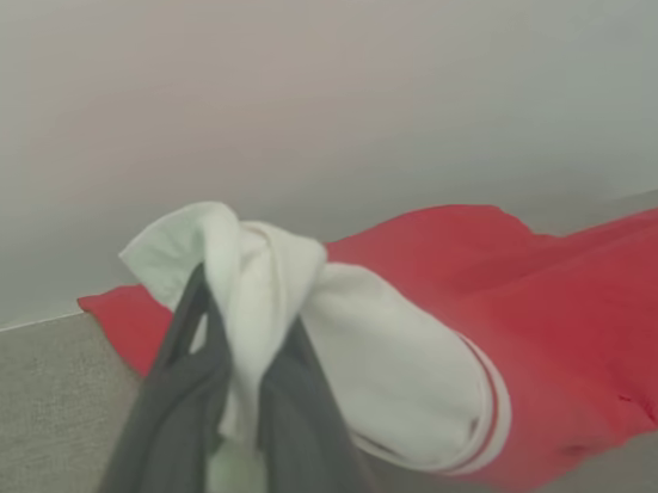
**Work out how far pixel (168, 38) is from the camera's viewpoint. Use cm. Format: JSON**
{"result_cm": 39.2}

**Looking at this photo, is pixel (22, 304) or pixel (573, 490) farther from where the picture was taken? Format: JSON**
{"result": "pixel (22, 304)"}

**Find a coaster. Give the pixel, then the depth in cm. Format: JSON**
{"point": null, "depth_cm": null}

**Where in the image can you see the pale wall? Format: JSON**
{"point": [214, 37]}

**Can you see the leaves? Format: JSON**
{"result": false}

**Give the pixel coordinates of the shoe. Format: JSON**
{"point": null}

